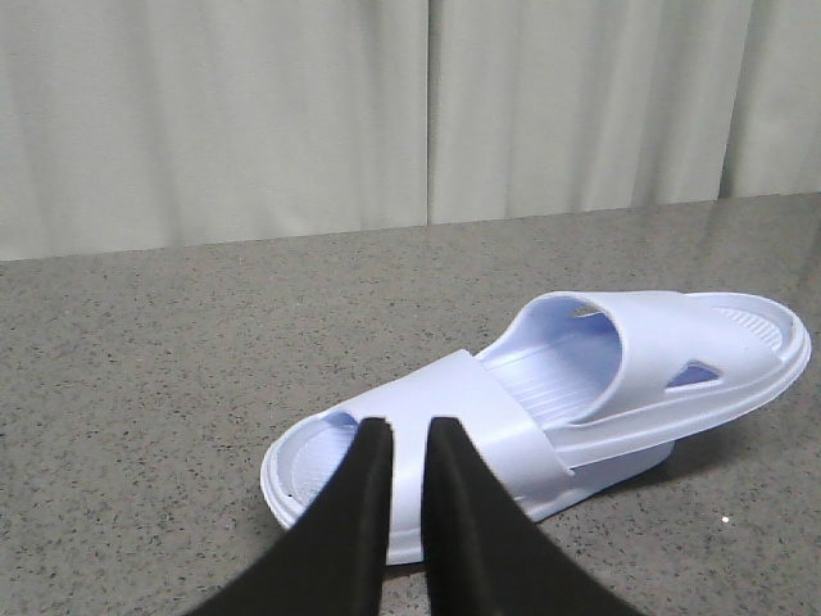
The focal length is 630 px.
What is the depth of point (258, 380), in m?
0.410
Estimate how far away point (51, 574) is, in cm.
27.8
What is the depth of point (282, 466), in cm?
28.5
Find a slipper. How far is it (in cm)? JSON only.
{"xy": [571, 429], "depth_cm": 29.6}
